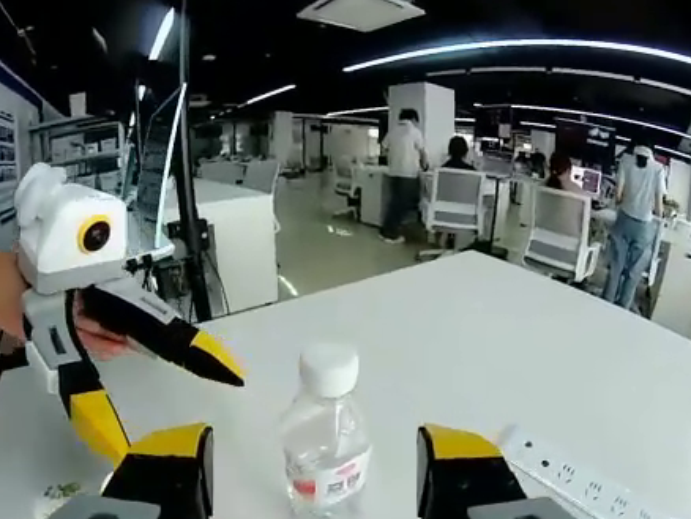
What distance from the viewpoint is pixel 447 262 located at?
0.86 meters

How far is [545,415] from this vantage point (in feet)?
1.08

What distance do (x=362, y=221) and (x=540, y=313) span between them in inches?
154.14

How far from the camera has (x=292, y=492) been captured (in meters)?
0.20

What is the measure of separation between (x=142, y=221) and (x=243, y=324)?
266 mm

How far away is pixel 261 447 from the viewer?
29.1 cm

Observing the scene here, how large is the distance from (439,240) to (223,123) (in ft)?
12.31

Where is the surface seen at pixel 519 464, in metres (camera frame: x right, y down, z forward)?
(0.189, 0.207, 0.264)

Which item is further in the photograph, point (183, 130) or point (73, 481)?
point (183, 130)

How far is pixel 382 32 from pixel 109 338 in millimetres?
4544

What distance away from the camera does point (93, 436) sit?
0.11 meters

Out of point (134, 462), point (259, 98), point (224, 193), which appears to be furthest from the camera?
point (259, 98)

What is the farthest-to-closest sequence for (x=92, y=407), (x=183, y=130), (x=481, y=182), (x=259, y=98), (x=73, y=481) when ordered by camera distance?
(x=259, y=98) → (x=481, y=182) → (x=183, y=130) → (x=73, y=481) → (x=92, y=407)

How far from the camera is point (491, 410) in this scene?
0.35 meters

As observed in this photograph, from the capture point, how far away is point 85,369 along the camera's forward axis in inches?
5.08

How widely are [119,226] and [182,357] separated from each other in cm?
10.2

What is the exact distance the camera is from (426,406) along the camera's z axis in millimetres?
362

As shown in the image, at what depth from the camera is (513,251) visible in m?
3.42

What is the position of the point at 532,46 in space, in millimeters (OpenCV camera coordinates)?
(2591, -2862, 3264)

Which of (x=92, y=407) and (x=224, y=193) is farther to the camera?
(x=224, y=193)

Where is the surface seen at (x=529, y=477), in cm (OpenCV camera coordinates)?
(19.5, 21.3, 24.6)

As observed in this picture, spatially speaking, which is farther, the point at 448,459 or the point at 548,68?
the point at 548,68

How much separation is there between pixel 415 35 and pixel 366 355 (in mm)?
4437
